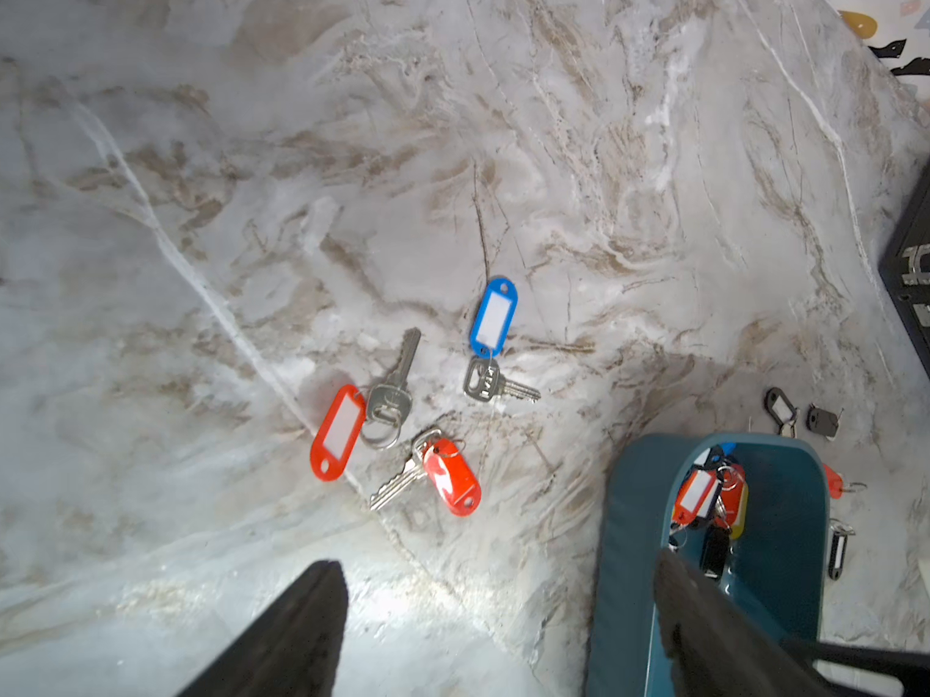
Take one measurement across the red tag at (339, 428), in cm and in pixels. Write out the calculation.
True span ≈ 4.4 cm
Edges: (319, 477), (357, 388)
Span in pixels = √((357 − 319)² + (477 − 388)²) = 97 px
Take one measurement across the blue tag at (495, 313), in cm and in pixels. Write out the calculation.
True span ≈ 4.8 cm
Edges: (481, 357), (507, 279)
Span in pixels = √((507 − 481)² + (357 − 279)²) = 82 px
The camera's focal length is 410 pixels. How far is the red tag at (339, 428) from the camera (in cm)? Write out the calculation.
Distance = focal length × true span / span in pixels = 410 × 4.4 / 97 = 18.6 cm
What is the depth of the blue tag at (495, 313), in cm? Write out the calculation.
Distance = focal length × true span / span in pixels = 410 × 4.8 / 82 = 24.0 cm
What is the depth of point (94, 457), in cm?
17.3
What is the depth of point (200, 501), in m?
0.19
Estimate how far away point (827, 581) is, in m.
0.41
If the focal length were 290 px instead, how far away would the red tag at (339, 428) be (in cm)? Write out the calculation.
Distance = focal length × true span / span in pixels = 290 × 4.4 / 97 = 13.2 cm
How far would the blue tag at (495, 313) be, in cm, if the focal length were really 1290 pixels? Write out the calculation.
Distance = focal length × true span / span in pixels = 1290 × 4.8 / 82 = 75.5 cm
